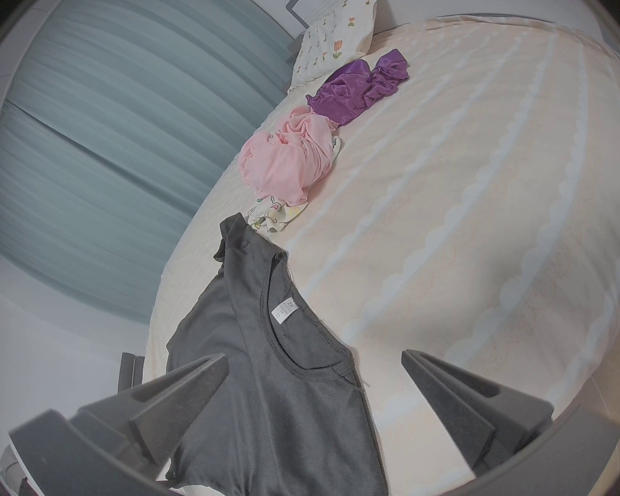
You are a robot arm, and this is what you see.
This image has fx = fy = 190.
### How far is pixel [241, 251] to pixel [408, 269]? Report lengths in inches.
around 12.1 inches

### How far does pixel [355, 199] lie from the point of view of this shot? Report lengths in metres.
around 0.237 metres

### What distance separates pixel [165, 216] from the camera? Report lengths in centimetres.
around 138.6 centimetres

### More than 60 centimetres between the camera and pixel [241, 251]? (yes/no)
no

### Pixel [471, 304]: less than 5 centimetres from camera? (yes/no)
no

